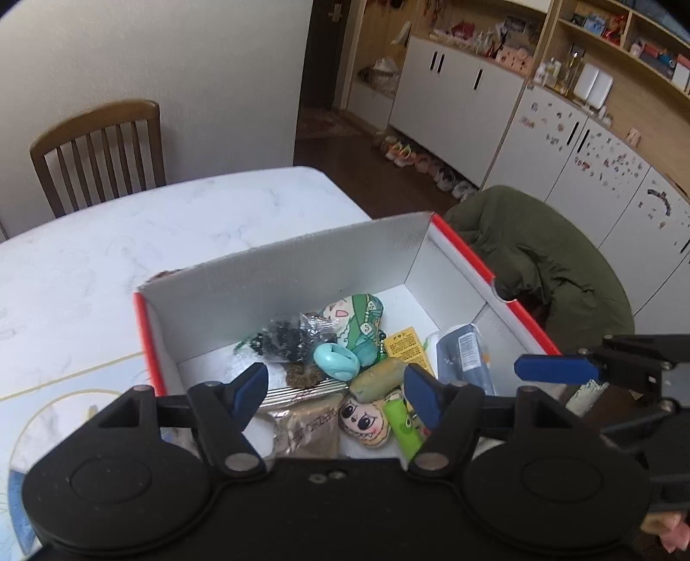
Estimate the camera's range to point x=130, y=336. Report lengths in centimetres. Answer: around 28.3 cm
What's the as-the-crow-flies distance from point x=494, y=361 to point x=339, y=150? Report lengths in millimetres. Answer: around 2285 mm
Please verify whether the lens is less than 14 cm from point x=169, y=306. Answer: no
